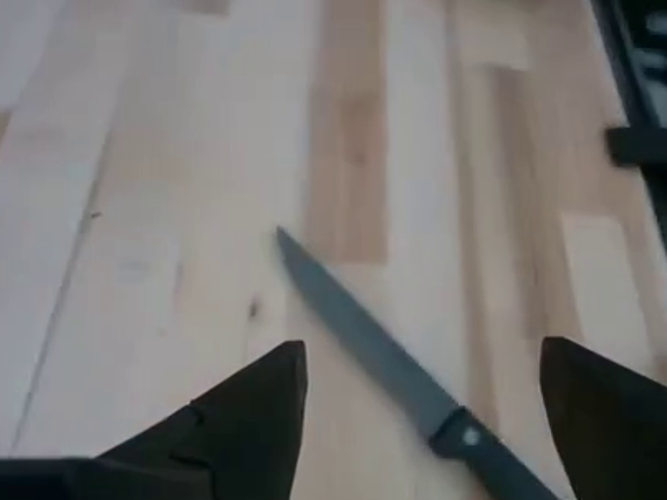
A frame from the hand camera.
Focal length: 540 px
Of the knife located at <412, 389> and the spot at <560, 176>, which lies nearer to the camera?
the knife located at <412, 389>
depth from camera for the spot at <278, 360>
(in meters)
0.094 meters
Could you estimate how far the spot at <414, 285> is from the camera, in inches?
9.5 inches
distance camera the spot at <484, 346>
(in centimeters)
22.9 centimeters
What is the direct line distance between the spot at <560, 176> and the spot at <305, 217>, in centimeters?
14.1 centimeters
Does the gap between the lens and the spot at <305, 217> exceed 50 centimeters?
no
